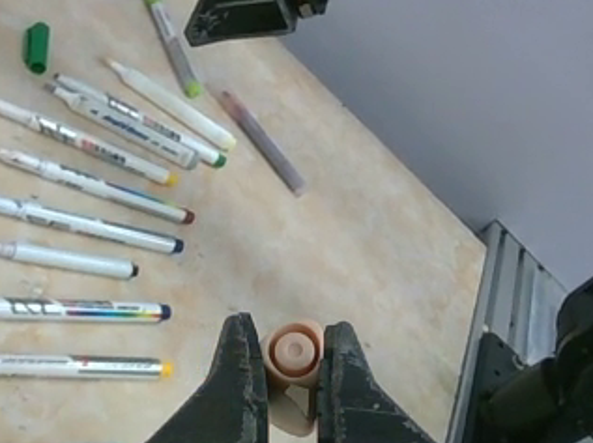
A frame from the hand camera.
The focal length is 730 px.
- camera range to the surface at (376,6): 762 millimetres
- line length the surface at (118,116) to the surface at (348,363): 399 millimetres
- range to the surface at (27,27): 493 millimetres
